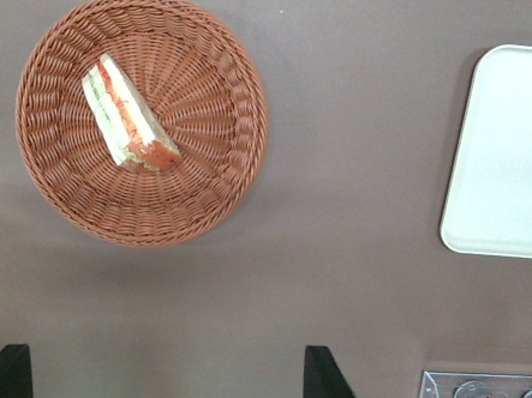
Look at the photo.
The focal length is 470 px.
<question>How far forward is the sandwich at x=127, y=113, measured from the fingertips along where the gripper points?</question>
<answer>35 cm.</answer>
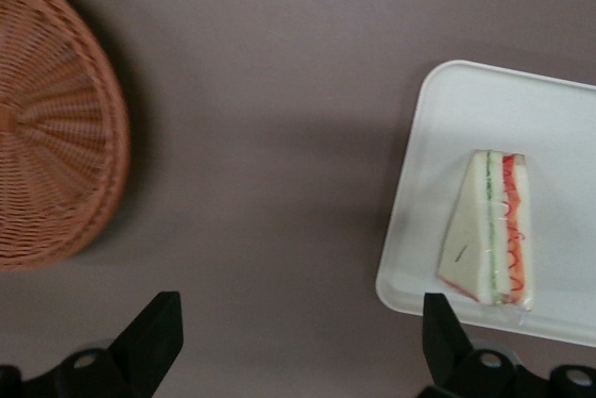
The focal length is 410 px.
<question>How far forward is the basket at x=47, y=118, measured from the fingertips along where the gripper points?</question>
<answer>25 cm.</answer>
